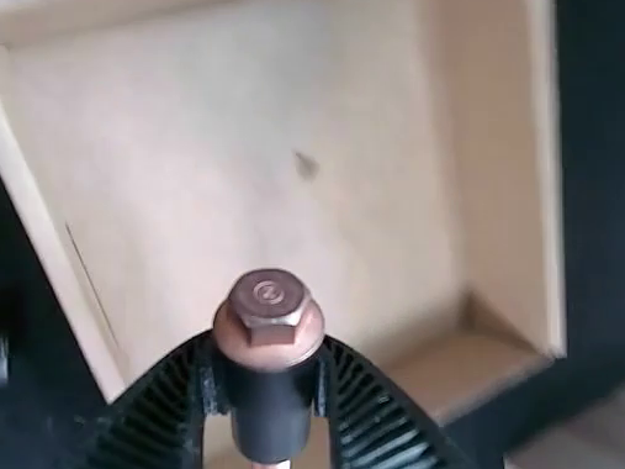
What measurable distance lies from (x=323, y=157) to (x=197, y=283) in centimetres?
6.9

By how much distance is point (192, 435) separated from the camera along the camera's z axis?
96 mm

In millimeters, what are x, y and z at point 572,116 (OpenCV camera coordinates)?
(127, -57, 284)

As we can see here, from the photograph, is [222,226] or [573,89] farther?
[573,89]

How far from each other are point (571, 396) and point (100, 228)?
27.7 centimetres

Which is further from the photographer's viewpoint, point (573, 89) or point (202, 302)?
point (573, 89)

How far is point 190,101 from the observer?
0.620 feet

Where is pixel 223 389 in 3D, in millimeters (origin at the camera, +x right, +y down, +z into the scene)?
(-19, 34, 120)

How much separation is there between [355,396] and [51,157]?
12.0cm

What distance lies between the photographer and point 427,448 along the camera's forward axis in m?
0.093

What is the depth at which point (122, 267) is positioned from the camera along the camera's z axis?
18.4 cm

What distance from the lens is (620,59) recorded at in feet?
0.973

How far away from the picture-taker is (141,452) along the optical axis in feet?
0.289

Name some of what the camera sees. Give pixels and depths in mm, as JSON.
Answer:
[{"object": "open cardboard box", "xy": [266, 148], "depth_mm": 207}]

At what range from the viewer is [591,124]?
0.292 m

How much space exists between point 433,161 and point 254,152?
0.281 ft

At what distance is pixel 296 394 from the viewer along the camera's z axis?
119 mm

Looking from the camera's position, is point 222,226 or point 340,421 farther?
point 222,226
